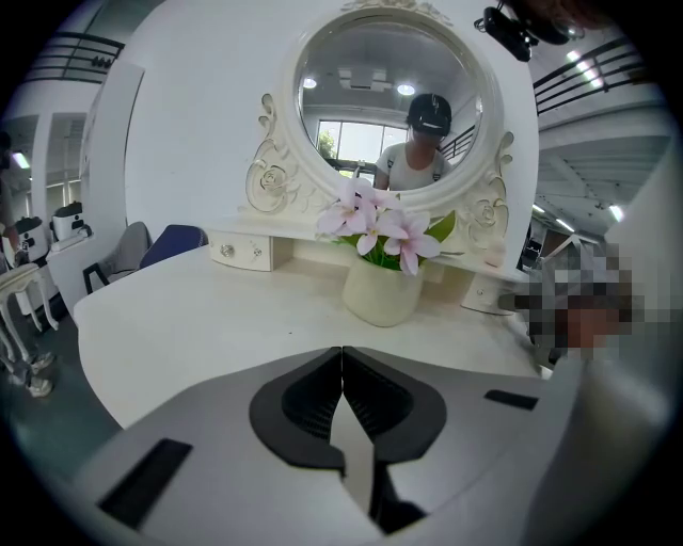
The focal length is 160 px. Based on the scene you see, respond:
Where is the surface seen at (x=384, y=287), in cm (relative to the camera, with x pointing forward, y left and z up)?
(19.5, -5.6, -2.1)

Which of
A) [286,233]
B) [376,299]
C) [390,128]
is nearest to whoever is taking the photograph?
[376,299]

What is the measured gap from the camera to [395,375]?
0.222 feet

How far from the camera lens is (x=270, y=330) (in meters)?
0.178

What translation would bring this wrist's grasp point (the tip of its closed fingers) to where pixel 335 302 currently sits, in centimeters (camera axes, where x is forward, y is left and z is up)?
(13.7, 1.4, 0.4)

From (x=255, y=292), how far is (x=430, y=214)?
1.243 ft

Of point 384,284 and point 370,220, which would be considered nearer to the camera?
point 370,220

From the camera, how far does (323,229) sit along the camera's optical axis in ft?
0.545

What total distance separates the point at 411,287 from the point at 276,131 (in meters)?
0.432

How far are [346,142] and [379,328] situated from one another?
40.3 cm

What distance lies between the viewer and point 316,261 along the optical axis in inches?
15.50

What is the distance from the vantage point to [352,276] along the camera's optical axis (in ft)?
0.723

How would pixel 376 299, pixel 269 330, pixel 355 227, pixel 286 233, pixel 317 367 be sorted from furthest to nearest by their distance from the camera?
pixel 286 233 → pixel 376 299 → pixel 269 330 → pixel 355 227 → pixel 317 367

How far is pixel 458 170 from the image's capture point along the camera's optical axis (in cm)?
26.5

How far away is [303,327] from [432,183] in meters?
0.369

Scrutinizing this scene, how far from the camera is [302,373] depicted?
0.071m

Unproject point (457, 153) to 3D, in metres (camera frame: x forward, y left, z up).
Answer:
(0.269, -0.267, 0.268)

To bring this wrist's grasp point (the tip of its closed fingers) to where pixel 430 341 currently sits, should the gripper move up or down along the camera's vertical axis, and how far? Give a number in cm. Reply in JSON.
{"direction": "down", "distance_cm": 4.0}

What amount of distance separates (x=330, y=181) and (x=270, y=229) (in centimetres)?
16.7

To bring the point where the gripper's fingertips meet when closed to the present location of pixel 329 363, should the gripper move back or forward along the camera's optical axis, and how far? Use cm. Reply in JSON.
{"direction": "back", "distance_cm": 2.3}

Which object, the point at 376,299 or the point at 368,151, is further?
the point at 368,151

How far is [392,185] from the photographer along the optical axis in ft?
1.109

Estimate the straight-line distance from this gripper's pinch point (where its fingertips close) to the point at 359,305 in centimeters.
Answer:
10.5

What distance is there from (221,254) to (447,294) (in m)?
0.494

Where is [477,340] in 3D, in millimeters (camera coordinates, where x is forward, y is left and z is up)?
(186, -206, -105)

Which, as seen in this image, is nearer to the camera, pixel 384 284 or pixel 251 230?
pixel 384 284

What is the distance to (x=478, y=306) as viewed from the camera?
0.254m
